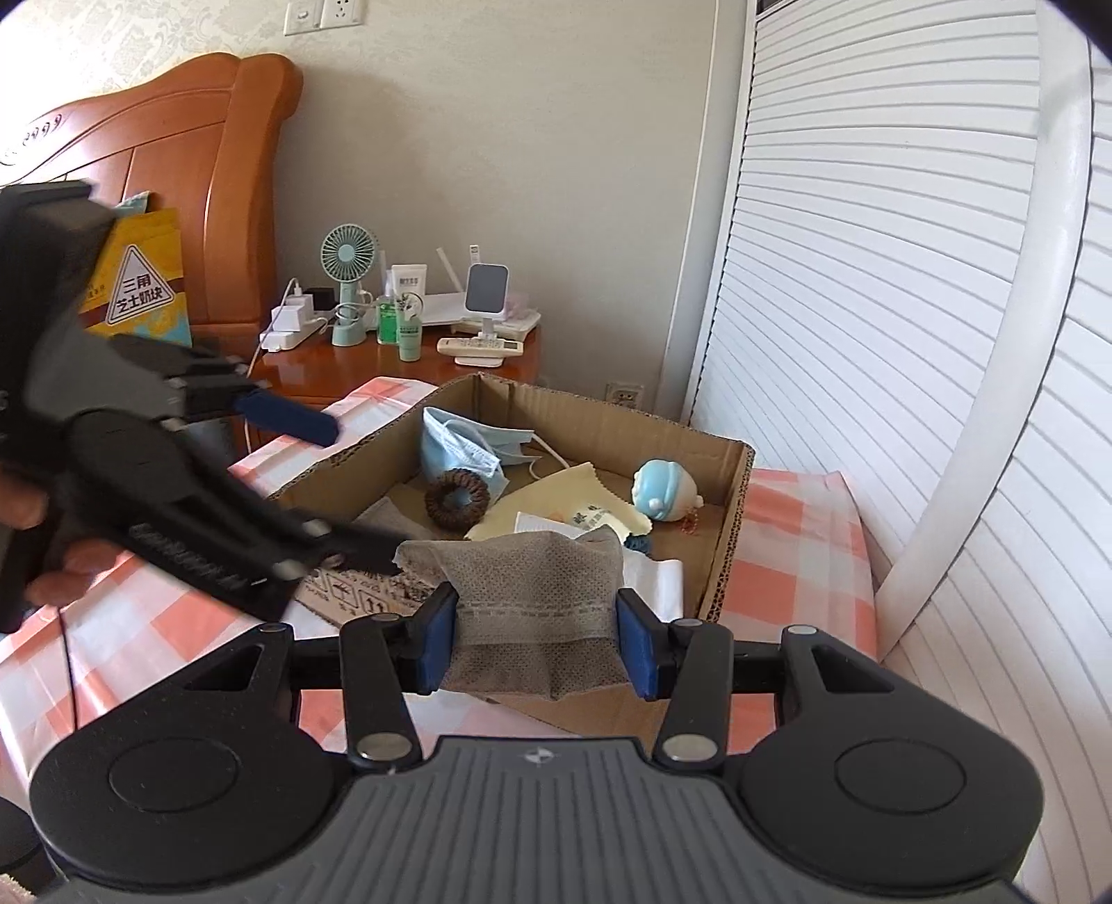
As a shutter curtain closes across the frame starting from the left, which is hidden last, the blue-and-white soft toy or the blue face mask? The blue-and-white soft toy
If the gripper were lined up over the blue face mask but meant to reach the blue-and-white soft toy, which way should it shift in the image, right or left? Right
